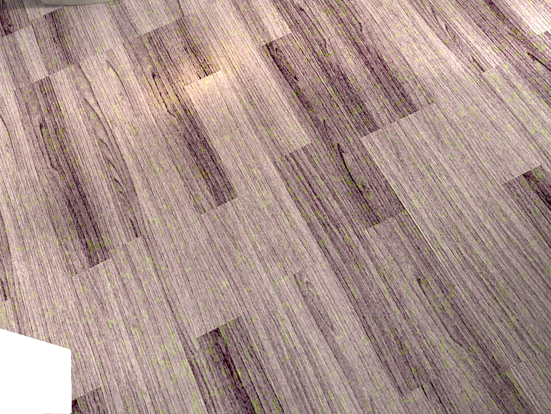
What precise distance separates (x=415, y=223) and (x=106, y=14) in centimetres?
119

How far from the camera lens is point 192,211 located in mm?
1378

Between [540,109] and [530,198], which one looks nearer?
[530,198]

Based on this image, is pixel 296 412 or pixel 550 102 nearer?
pixel 296 412

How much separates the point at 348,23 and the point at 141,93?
0.66m

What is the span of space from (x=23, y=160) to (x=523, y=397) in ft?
4.65

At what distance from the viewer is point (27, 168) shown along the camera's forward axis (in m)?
1.49

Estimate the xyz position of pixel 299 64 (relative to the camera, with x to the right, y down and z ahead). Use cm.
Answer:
(7, -42, 153)

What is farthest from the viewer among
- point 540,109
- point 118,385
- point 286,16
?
point 286,16

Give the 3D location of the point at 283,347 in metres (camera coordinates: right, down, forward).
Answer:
(0.02, 0.32, 1.22)

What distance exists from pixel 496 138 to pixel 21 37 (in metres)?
1.49

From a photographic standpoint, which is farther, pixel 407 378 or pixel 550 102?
pixel 550 102

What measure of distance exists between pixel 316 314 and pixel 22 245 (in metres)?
0.80

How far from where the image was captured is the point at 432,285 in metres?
1.24

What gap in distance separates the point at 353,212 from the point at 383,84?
400mm

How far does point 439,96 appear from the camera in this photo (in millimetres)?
1432

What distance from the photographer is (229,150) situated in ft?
4.72

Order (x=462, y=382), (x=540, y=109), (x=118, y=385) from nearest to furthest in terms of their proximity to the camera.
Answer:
(x=462, y=382) → (x=118, y=385) → (x=540, y=109)

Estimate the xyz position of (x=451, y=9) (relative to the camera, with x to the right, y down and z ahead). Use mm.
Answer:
(528, -591, 1544)

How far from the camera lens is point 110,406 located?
121 centimetres

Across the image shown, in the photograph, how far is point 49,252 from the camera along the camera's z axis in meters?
1.38

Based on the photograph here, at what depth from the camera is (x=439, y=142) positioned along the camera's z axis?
1.38m

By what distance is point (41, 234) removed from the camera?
1.40 meters
